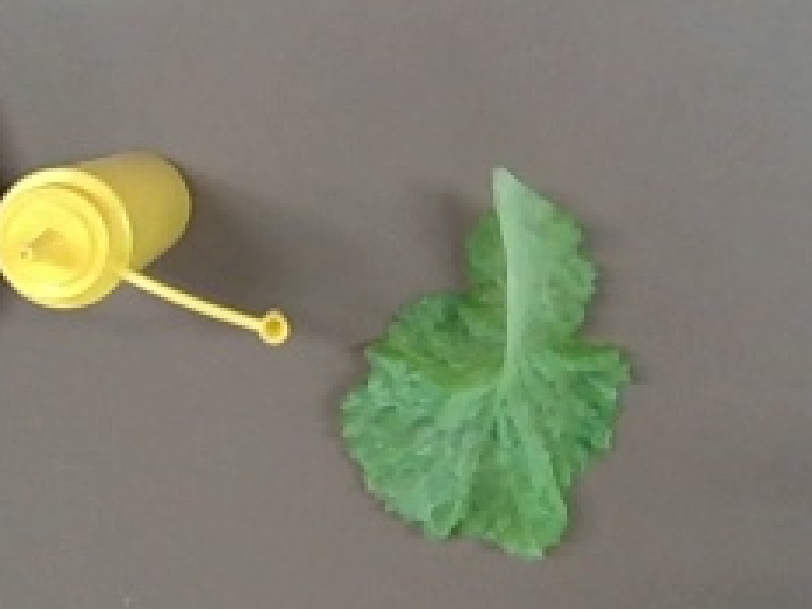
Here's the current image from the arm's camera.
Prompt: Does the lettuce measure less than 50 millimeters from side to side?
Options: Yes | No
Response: No

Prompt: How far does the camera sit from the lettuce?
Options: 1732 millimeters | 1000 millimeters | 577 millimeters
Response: 577 millimeters

